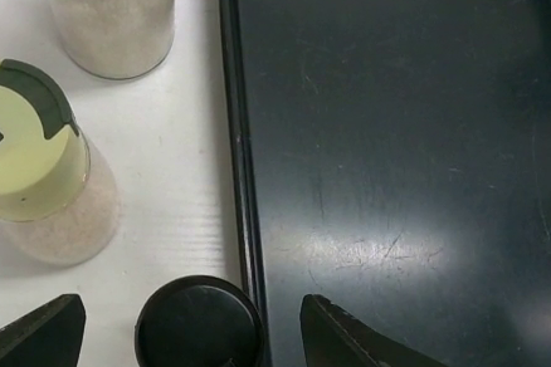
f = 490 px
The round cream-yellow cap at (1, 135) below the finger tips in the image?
no

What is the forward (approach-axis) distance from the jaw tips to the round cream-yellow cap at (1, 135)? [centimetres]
4.5 cm

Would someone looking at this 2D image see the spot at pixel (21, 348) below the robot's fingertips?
yes

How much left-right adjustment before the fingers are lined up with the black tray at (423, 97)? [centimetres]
13.5 cm right

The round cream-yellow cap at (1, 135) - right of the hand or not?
no

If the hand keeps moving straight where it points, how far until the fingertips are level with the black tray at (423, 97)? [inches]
6.9 in

